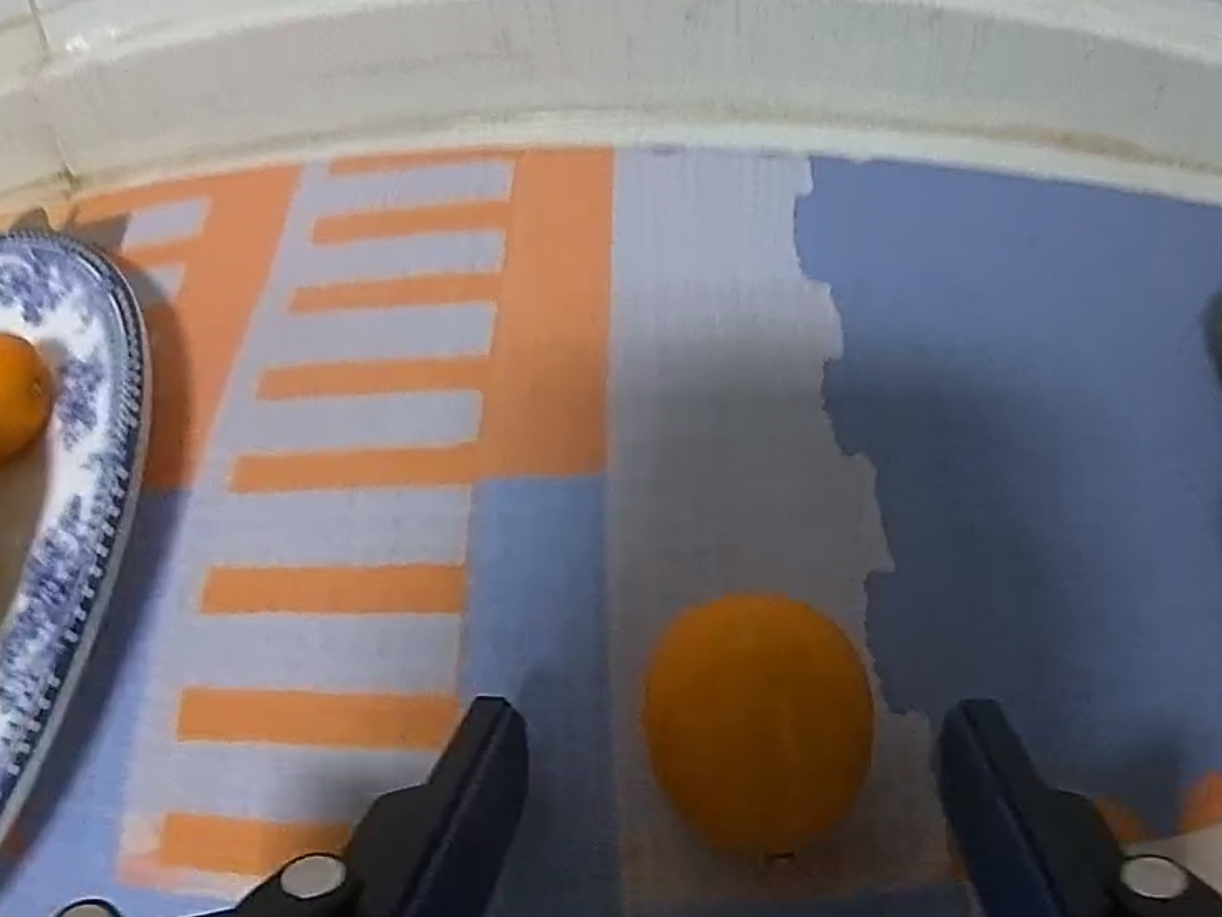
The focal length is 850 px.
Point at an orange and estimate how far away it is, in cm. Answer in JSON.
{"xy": [759, 728], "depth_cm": 10.4}
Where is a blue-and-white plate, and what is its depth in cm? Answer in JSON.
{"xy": [98, 444], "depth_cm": 13.4}
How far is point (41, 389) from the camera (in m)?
0.138
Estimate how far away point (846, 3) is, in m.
0.202
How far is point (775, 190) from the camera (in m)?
0.205
